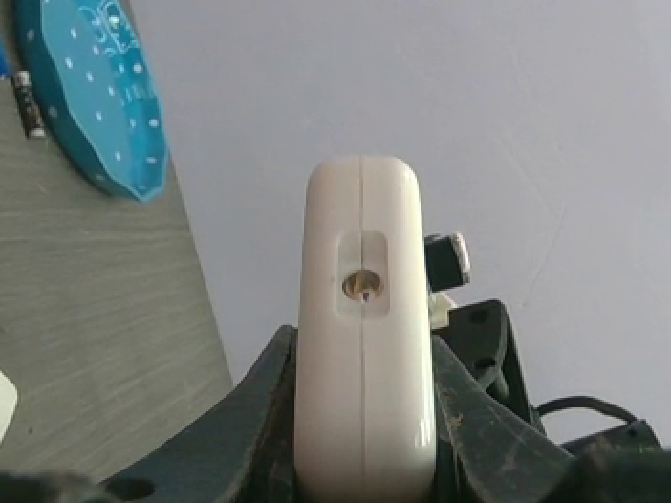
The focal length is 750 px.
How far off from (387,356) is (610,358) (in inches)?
28.70

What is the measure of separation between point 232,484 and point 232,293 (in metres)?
0.713

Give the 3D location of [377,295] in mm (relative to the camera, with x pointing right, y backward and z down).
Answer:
(5, -91, 5)

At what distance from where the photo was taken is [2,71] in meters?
0.459

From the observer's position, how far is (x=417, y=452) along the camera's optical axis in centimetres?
7.9

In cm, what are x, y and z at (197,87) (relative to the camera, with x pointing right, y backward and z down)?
(-14.2, -79.1, -17.1)

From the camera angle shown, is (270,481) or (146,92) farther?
(146,92)

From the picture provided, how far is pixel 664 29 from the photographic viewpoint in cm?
73.9

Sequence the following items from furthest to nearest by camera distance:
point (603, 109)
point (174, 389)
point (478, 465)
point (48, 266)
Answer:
point (603, 109)
point (174, 389)
point (48, 266)
point (478, 465)

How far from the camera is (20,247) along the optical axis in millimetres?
436

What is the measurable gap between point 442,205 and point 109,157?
1.106 ft

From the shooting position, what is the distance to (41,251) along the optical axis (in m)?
0.459

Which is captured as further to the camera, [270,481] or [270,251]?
[270,251]

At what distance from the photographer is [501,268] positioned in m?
0.762

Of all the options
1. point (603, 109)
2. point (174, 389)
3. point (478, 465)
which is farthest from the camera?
point (603, 109)

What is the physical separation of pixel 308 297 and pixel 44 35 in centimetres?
46.9

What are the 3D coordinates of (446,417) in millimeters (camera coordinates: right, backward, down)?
(15, -103, 23)

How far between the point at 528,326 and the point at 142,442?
0.411m

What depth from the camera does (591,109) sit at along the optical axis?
2.461 ft

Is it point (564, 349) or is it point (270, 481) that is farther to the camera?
point (564, 349)

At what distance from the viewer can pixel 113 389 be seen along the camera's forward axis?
50.0 cm

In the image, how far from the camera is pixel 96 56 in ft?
2.003

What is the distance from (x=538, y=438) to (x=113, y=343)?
1.521 feet
